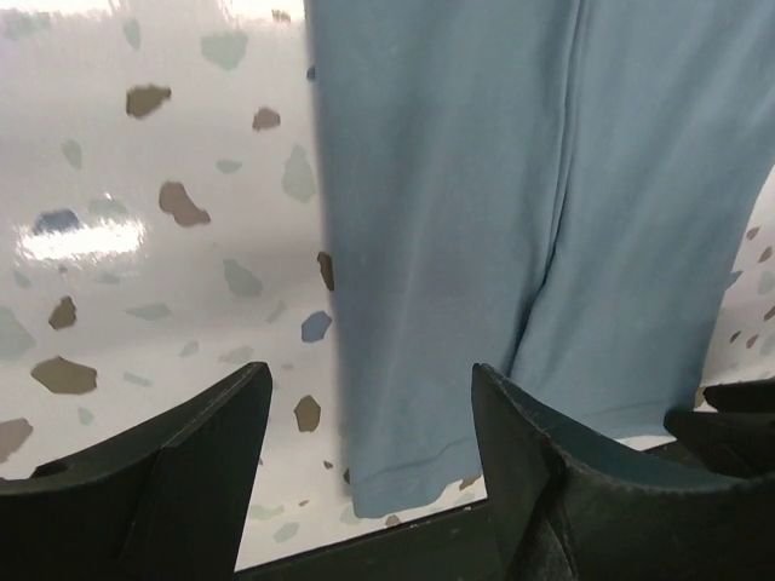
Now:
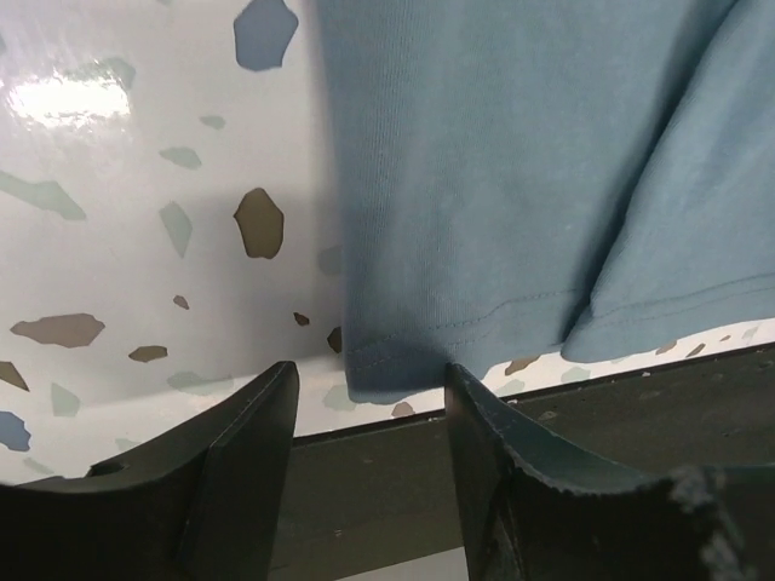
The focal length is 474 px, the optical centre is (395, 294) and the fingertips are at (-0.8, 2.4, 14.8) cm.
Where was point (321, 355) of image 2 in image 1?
[339, 486]
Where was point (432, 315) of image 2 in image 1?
[404, 457]
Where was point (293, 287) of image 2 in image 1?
[324, 446]
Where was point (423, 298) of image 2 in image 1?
[398, 447]
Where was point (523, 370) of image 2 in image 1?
[471, 486]
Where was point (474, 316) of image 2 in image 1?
[429, 457]
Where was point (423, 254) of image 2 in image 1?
[399, 420]
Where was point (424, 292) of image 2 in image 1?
[398, 444]
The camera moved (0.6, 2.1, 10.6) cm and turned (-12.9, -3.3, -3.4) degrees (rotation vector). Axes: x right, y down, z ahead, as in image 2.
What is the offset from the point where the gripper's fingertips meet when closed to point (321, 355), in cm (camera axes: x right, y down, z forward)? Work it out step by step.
Match in image 1: (339, 486)
Lens distortion: small
Corrected for the turn = (339, 486) rotated by (12.9, 3.3, 3.4) degrees = (362, 367)
Disparity in x = 362 - 321 = 41 px
Pixels from centre = 362 - 395 = -33 px
Depth = (focal length × move right - pixels from centre × move ahead) / disparity = (474 × 0.6 - (-33) × 10.6) / 41 = (284.4 - (-349.8)) / 41 = 634.2 / 41 = 15.5 cm
Right of the camera = (x - centre x) × depth / focal length = (321 - 395) × 15.5 / 474 = -2.4 cm
Down from the camera = (y - centre y) × depth / focal length = (355 - 294) × 15.5 / 474 = 2.0 cm
From the fingertips = (right, down, depth) - fingertips = (-2.4, 2.0, 15.5) - (-0.8, 2.4, 14.8) = (-1.6, -0.4, 0.7) cm
Between the fingers? maybe
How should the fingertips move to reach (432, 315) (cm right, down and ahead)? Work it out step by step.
Match in image 1: (404, 457)
Lens distortion: small
Corrected for the turn = (404, 457) rotated by (12.9, 3.3, 3.4) degrees = (424, 346)
Disparity in y = 346 - 315 = 31 px
Pixels from centre = 346 - 294 = 52 px
Depth = (focal length × move down - pixels from centre × move ahead) / disparity = (474 × 2.1 - 52 × 10.6) / 31 = (995.4 - 551.2) / 31 = 444.2 / 31 = 14.3 cm
Right of the camera = (x - centre x) × depth / focal length = (432 - 395) × 14.3 / 474 = 1.1 cm
Down from the camera = (y - centre y) × depth / focal length = (315 - 294) × 14.3 / 474 = 0.6 cm
From the fingertips = (right, down, depth) - fingertips = (1.1, 0.6, 14.3) - (-0.8, 2.4, 14.8) = (1.9, -1.8, -0.5) cm
Between the fingers? maybe
